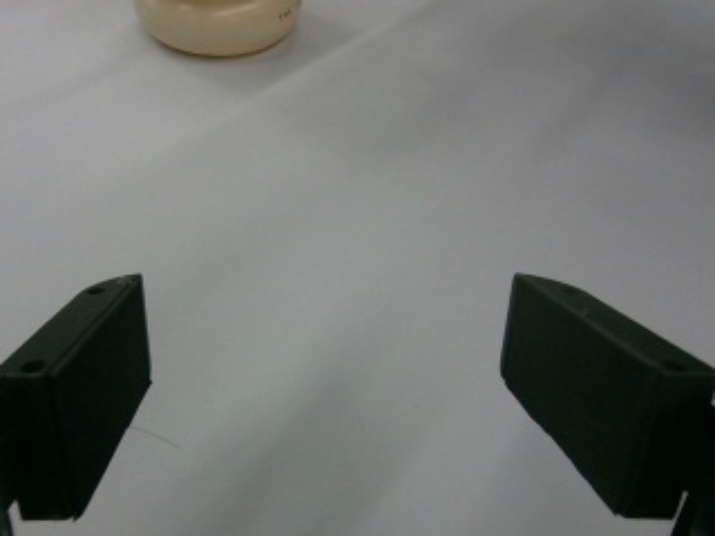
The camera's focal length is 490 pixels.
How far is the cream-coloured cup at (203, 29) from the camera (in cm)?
29.3
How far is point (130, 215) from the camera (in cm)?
21.5
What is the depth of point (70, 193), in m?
0.221
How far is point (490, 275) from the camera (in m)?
0.206
